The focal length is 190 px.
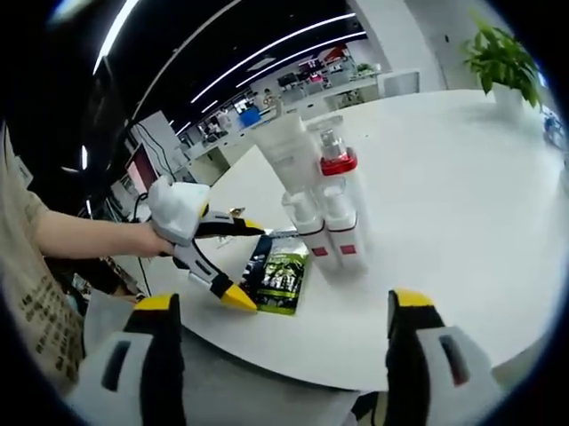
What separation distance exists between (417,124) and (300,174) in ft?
1.65

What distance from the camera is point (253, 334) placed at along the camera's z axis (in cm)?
20.3

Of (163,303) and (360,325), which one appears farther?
(360,325)

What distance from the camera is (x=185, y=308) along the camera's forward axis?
29.5cm

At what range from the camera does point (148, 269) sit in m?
0.52

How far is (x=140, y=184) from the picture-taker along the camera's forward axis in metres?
0.71

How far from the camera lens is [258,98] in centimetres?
472.5

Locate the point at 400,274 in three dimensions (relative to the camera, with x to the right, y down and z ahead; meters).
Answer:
(0.135, 0.073, 0.176)

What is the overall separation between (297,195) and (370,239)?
0.440 ft

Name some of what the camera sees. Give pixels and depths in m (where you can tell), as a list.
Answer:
- sachet (280,267): 0.272 m
- potted plant (497,54)

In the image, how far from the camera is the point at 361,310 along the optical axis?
0.558ft

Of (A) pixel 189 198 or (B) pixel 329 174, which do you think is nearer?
(B) pixel 329 174

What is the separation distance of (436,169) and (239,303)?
0.40 meters

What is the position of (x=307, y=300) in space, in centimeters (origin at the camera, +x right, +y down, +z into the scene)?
(3.0, 11.1, 21.3)

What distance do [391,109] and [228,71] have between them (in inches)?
199.16

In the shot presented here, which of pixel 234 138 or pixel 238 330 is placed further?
pixel 234 138

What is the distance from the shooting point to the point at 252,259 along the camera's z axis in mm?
319

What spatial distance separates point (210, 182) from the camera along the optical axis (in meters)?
3.74
